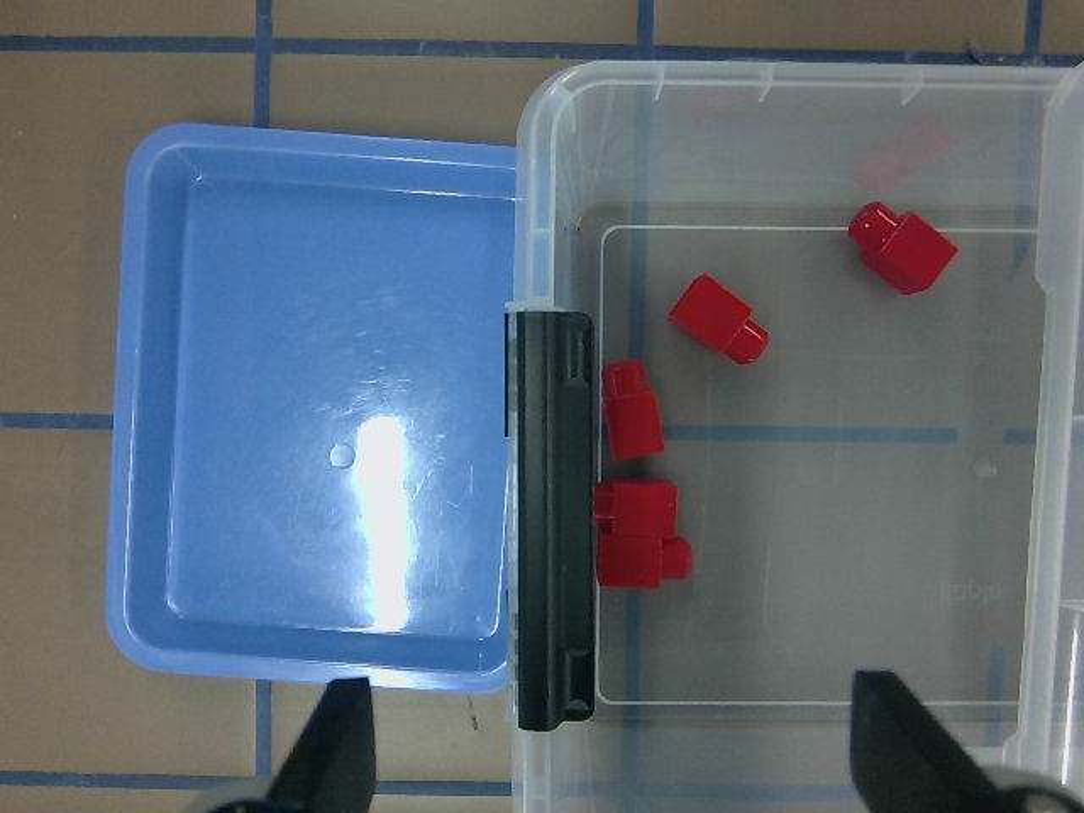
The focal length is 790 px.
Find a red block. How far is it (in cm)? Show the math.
Position in the image: (905, 249)
Opposite edges: (858, 214), (937, 275)
Size in pixels = √((937 − 858)² + (275 − 214)²) = 100 px
Physical size ≈ 5.9 cm
Distance = focal length × physical size ÷ size in pixels = 790 × 5.9 ÷ 100 = 46.6 cm
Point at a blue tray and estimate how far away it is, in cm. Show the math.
Position in the image: (307, 512)
Opposite edges: (304, 679), (328, 134)
Size in pixels = √((328 − 304)² + (679 − 134)²) = 546 px
Physical size ≈ 33.1 cm
Distance = focal length × physical size ÷ size in pixels = 790 × 33.1 ÷ 546 = 47.9 cm
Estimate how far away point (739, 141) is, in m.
0.386
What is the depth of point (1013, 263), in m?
0.494
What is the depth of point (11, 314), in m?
0.499
